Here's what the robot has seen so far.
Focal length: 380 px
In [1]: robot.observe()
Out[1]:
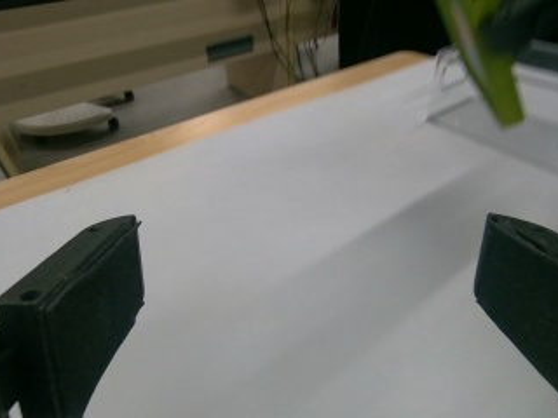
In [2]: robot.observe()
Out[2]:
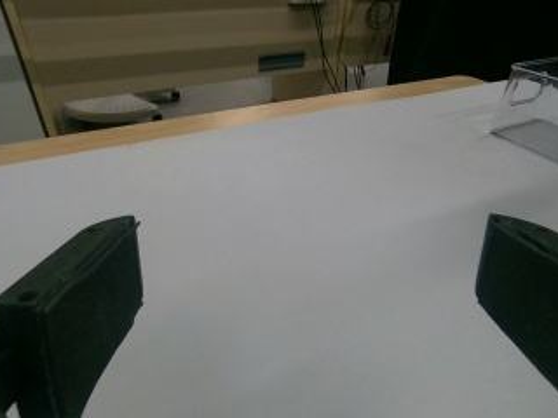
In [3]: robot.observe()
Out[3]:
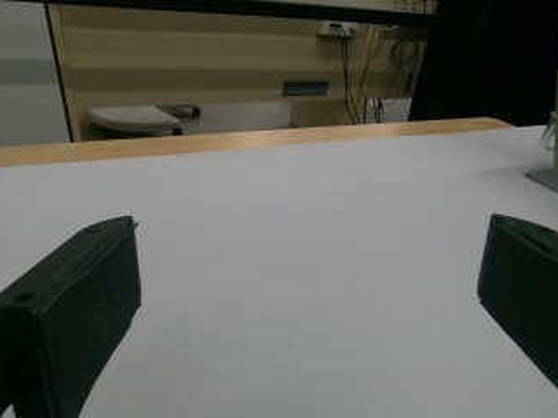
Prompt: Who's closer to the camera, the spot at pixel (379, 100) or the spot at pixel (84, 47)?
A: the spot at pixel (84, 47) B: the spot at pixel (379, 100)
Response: A

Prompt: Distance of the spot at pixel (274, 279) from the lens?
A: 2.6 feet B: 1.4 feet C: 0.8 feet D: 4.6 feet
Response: C

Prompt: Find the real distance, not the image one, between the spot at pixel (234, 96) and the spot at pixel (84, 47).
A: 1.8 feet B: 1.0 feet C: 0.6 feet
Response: A

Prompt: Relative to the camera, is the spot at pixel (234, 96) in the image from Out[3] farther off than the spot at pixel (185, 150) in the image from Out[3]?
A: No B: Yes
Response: B

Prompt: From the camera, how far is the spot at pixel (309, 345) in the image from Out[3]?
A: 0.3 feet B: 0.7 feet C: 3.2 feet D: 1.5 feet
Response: B

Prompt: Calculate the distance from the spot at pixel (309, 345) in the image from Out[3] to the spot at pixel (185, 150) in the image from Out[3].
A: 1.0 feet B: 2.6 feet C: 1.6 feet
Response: A

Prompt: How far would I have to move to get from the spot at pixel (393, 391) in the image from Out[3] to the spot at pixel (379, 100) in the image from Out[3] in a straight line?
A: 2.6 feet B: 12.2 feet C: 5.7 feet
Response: C

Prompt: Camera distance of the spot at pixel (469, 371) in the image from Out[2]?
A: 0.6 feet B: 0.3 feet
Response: A

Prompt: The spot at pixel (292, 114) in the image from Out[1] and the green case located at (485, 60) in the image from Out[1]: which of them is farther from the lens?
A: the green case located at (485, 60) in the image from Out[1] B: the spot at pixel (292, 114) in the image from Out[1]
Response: B

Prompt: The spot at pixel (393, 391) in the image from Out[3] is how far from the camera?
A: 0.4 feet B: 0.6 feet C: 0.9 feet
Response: B

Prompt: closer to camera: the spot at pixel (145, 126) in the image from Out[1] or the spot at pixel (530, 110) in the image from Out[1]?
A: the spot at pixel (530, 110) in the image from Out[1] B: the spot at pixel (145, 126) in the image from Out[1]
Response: A

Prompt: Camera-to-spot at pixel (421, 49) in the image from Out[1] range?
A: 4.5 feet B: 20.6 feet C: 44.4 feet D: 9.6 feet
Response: A

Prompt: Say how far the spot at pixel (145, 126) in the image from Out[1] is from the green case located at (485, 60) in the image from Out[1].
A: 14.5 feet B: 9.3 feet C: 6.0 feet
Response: C

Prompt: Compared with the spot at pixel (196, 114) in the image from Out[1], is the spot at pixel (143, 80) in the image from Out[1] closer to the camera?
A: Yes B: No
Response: A

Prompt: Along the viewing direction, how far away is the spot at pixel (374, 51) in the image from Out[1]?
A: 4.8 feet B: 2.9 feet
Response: A

